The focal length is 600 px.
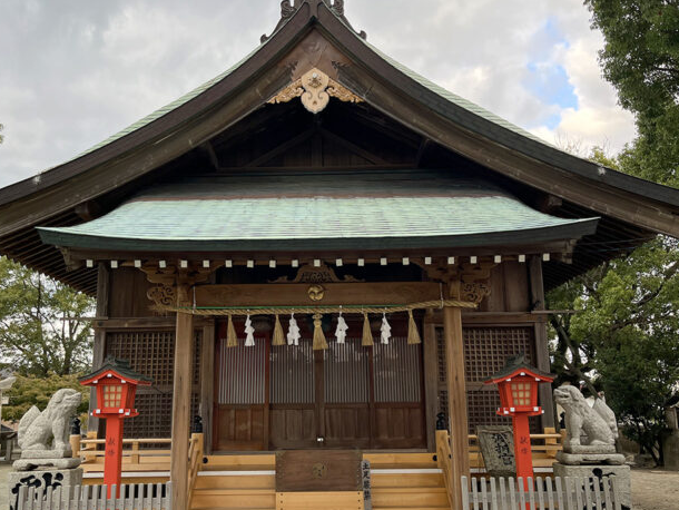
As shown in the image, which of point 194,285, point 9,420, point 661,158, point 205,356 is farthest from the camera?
point 9,420

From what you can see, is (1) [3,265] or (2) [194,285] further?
(1) [3,265]

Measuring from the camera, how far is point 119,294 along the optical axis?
9922 millimetres

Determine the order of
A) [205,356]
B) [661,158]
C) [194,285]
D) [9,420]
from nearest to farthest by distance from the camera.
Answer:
[194,285]
[205,356]
[661,158]
[9,420]

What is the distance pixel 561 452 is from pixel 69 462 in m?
6.43

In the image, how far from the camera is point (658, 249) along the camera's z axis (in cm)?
2194

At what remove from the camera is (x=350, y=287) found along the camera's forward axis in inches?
338

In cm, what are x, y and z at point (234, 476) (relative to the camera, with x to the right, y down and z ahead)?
(-158, 331, 889)

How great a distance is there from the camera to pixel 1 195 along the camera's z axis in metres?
8.55

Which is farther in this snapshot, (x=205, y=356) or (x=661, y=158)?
(x=661, y=158)

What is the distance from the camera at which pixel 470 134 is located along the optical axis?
9429mm

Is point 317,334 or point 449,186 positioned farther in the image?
point 449,186

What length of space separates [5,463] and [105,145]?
76.1 ft

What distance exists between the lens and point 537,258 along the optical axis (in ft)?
33.5

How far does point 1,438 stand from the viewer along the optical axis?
27250 mm

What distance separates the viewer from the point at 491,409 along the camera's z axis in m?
10.1

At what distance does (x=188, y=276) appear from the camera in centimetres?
815

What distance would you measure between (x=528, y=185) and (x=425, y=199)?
1.65 meters

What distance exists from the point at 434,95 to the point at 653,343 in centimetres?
1698

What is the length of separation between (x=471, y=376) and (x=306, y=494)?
3499 mm

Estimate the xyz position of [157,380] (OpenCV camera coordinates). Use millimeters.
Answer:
(-3013, 2070, 9740)

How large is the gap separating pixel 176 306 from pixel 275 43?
434 centimetres

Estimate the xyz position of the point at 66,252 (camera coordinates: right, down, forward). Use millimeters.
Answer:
(-3435, -36, 7347)
